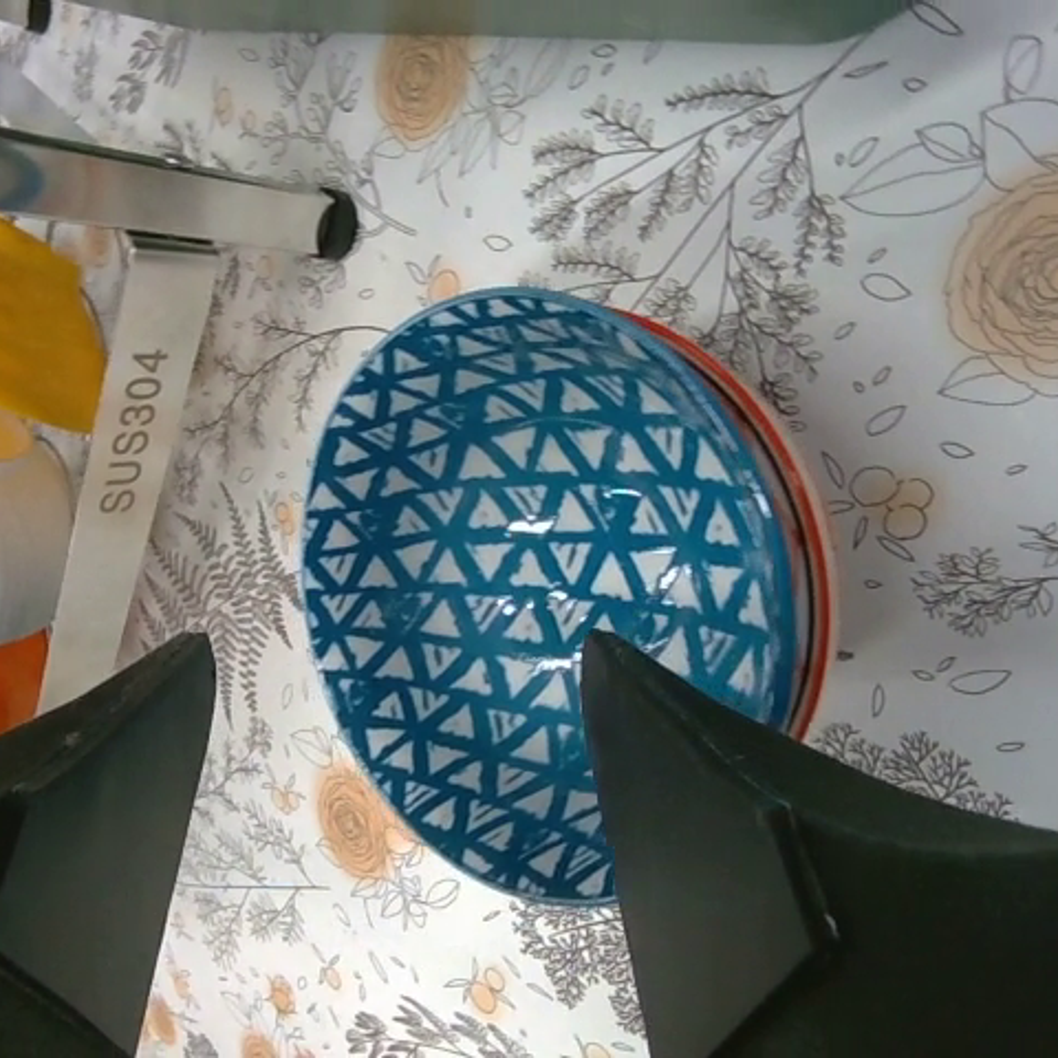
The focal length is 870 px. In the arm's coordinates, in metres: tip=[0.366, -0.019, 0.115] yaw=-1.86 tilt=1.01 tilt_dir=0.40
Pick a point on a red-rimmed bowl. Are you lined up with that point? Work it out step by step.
Red-rimmed bowl: pixel (816, 583)
Going straight down, the gripper lands at: (629, 587)
Gap right in the picture ~ 0.053 m
Gap up in the picture ~ 0.014 m
Picture right, in the arm's axes = (cos(yaw), sin(yaw)) = (cos(-1.86), sin(-1.86)) = (-0.285, -0.958)
Picture up, in the arm's axes = (-sin(yaw), cos(yaw)) = (0.958, -0.285)
Move = gap right * picture right + gap up * picture up = 0.053 * (-0.285, -0.958) + 0.014 * (0.958, -0.285) = (-0.002, -0.055) m
New position = tip + move = (0.366, -0.019) + (-0.002, -0.055) = (0.364, -0.074) m
Distance to move = sqrt((-0.002)**2 + (-0.055)**2) = 0.055 m
Lined up (within 0.02 m)? 0.055 >= 0.02, so no
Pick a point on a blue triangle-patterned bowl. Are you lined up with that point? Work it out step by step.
Blue triangle-patterned bowl: pixel (547, 596)
Going straight down, the gripper lands at: (629, 587)
Gap right in the picture ~ -0.020 m
Gap up in the picture ~ -0.005 m
Picture right, in the arm's axes = (cos(yaw), sin(yaw)) = (cos(-1.86), sin(-1.86)) = (-0.285, -0.958)
Picture up, in the arm's axes = (-sin(yaw), cos(yaw)) = (0.958, -0.285)
Move = gap right * picture right + gap up * picture up = -0.020 * (-0.285, -0.958) + (-0.005) * (0.958, -0.285) = (0.001, 0.021) m
New position = tip + move = (0.366, -0.019) + (0.001, 0.021) = (0.367, 0.002) m
Distance to move = sqrt(0.001**2 + 0.021**2) = 0.021 m
Lined up (within 0.02 m)? 0.021 >= 0.02, so no
